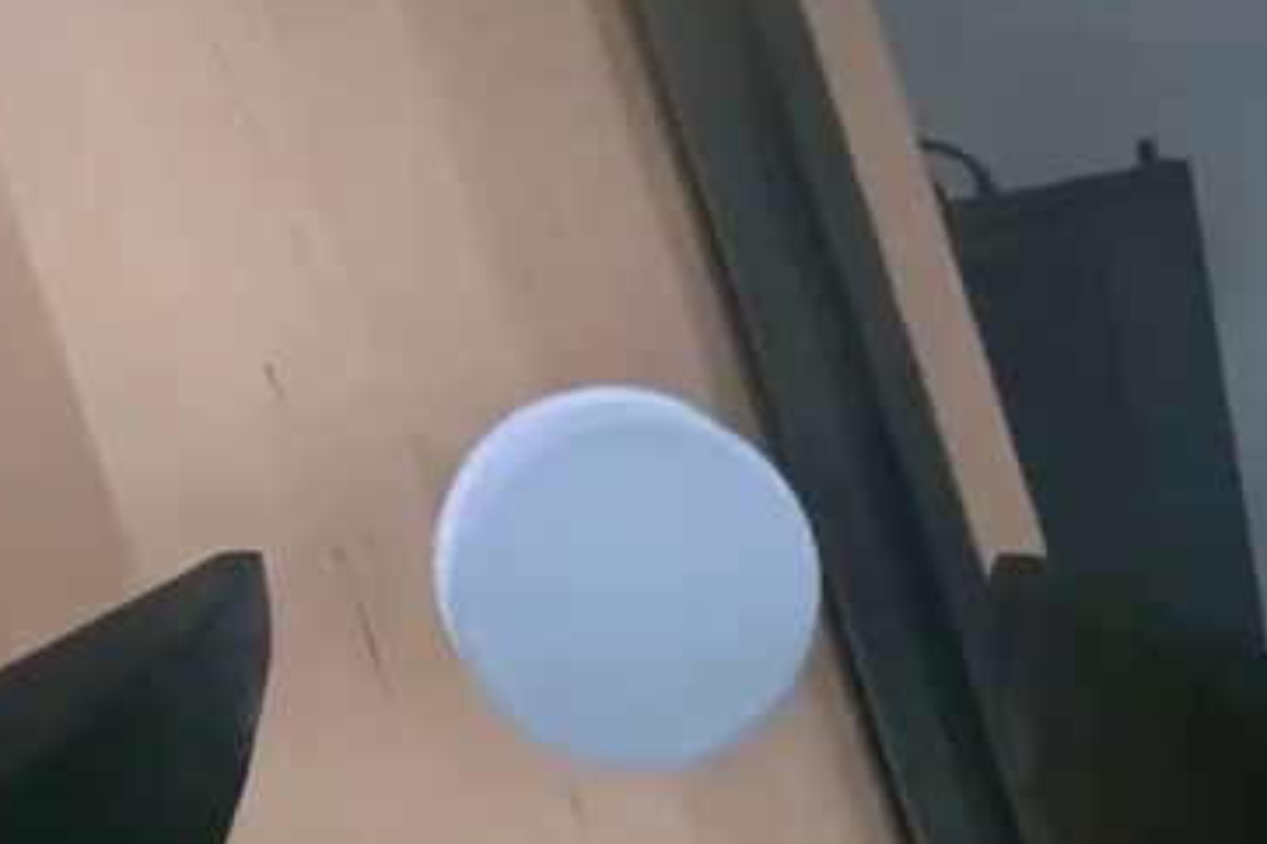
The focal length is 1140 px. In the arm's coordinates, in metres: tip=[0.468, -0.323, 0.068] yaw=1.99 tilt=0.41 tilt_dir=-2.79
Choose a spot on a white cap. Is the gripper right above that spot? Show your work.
White cap: pixel (628, 579)
Going straight down, the gripper lands at: (628, 641)
Offset right in the picture ≈ -0.001 m
Offset up in the picture ≈ 0.006 m
Picture right, in the arm's axes = (cos(yaw), sin(yaw)) = (cos(1.99), sin(1.99)) = (-0.407, 0.913)
Picture up, in the arm's axes = (-sin(yaw), cos(yaw)) = (-0.913, -0.407)
Move = offset right × picture right + offset up × picture up = -0.001 × (-0.407, 0.913) + 0.006 × (-0.913, -0.407) = (-0.005, -0.003) m
New position = tip + move = (0.468, -0.323) + (-0.005, -0.003) = (0.463, -0.326) m
Length of the move = √((-0.005)² + (-0.003)²) = 0.006 m
Lined up (within 0.02 m)? 0.006 < 0.02, so yes
